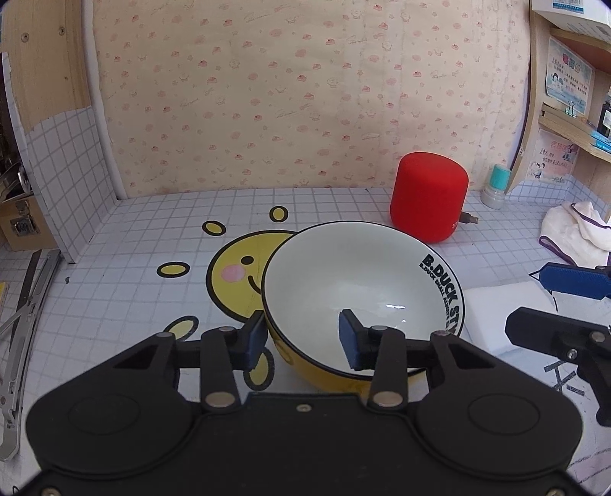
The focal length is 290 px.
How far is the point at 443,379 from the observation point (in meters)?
0.063

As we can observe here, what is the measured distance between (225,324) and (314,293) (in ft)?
0.250

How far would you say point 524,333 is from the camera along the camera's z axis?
0.306 feet

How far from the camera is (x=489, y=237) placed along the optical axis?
0.972 feet

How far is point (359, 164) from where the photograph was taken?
1.184 feet

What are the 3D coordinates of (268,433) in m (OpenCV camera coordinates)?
(-0.007, 0.038, 0.050)

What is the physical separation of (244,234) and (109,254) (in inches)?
6.18

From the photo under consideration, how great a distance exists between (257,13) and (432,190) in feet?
0.847

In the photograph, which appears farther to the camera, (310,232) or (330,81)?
(330,81)

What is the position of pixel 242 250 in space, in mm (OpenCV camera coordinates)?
(-59, 1, 272)

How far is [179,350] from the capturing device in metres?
0.087

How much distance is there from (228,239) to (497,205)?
14.70 inches

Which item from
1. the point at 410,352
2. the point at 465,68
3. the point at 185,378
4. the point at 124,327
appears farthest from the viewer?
the point at 465,68

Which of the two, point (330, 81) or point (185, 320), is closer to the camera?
point (185, 320)

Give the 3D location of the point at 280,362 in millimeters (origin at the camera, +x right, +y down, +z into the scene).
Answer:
(-15, 76, 182)

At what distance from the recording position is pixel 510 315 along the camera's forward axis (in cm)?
10.2

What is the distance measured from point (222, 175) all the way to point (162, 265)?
15.7 centimetres

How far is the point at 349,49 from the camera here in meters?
0.256

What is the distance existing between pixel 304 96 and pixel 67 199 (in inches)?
11.75

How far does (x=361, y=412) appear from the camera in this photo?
5.6cm

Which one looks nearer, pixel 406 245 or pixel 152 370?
pixel 152 370

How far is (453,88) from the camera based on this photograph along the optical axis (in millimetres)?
284

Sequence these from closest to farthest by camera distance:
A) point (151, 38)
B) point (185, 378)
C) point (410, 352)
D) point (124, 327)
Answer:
point (410, 352)
point (185, 378)
point (124, 327)
point (151, 38)
